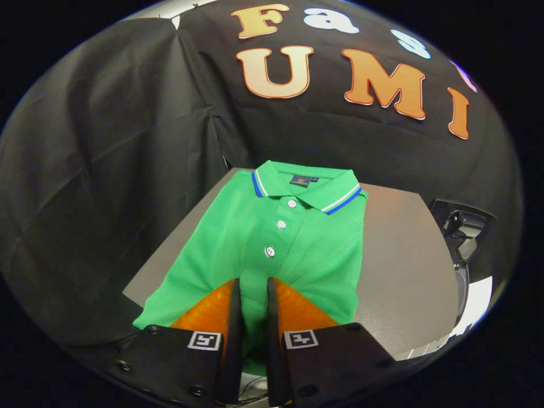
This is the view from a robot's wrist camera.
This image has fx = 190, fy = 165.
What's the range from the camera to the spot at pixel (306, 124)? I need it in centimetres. 77.3
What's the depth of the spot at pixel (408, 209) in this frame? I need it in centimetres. 26.1
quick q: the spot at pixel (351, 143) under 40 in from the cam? Yes.
